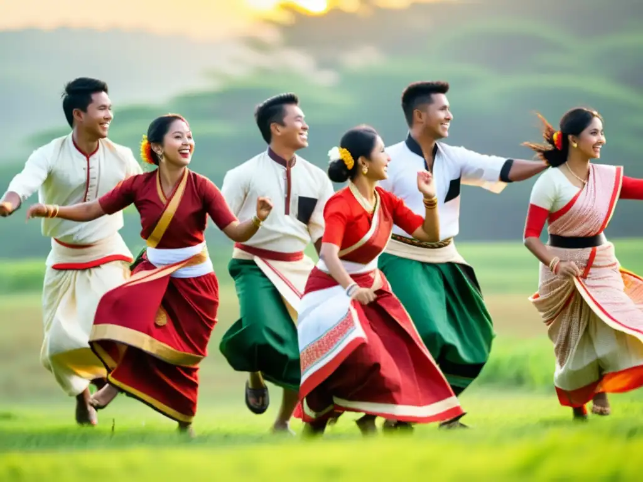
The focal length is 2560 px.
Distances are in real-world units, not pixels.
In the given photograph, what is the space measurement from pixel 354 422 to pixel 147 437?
3416mm

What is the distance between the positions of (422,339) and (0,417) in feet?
18.0

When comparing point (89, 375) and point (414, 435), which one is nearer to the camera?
point (414, 435)

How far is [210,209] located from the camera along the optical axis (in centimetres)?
1320

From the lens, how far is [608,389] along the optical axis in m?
14.6

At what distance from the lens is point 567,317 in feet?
47.2

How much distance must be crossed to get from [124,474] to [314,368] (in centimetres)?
235

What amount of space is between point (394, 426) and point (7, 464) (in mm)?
3081

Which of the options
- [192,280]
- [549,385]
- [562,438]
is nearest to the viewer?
[562,438]

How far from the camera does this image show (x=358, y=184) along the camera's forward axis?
1245 cm

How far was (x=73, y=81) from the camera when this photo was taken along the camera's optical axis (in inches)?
592

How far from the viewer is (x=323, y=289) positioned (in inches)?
478

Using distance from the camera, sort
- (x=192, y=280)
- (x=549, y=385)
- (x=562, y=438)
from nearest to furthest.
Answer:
(x=562, y=438), (x=192, y=280), (x=549, y=385)

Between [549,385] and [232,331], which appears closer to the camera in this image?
[232,331]

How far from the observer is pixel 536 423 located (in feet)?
45.3

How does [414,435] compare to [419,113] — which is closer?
[414,435]

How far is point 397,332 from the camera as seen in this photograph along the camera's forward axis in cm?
1234

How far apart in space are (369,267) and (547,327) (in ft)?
9.27

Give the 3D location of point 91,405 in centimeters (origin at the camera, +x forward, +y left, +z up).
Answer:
(1452, 130, -93)

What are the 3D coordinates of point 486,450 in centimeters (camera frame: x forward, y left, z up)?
(1013, -65, -83)

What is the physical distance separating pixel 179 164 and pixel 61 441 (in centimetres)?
158

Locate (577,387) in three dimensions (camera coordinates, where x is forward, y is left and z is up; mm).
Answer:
(14367, -1435, -822)

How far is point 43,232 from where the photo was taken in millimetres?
15023
